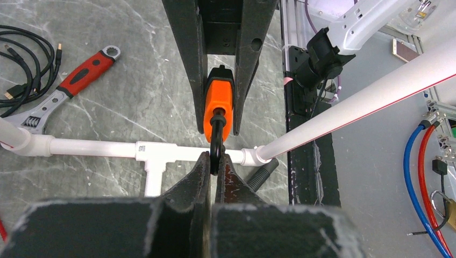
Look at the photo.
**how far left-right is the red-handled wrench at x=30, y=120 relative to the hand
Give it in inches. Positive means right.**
-12.0

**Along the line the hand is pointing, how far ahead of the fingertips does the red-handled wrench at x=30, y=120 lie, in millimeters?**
157

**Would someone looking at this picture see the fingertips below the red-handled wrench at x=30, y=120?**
yes

